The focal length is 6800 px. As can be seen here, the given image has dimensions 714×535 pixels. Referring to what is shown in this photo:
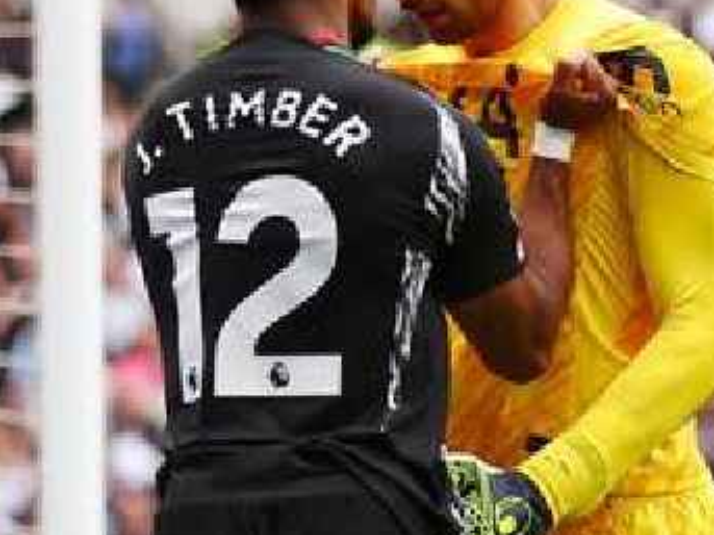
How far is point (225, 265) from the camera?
9.46m

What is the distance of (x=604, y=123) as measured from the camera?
1062 cm

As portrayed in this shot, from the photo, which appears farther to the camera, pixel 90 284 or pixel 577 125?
pixel 90 284

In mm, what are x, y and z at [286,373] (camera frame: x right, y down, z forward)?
(-98, 146, 9386)

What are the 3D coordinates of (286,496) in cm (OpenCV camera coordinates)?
(-10, 31, 933)

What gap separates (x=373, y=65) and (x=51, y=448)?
255cm

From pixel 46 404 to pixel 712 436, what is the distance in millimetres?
17305

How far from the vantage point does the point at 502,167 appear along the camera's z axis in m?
10.9

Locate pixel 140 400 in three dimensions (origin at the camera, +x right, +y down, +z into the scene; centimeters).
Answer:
(-92, 57, 2908)

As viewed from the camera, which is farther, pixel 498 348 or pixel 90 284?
pixel 90 284

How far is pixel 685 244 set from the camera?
10628 millimetres

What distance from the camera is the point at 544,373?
419 inches

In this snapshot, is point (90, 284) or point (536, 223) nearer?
point (536, 223)

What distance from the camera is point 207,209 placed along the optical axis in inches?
374

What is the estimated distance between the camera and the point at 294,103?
9.44m

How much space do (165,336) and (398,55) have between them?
68.6 inches

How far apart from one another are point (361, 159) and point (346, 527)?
511 millimetres

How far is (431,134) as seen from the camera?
949 cm

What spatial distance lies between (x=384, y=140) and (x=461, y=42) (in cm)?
158

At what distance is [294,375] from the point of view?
9394 mm

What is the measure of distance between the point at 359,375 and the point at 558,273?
0.91m
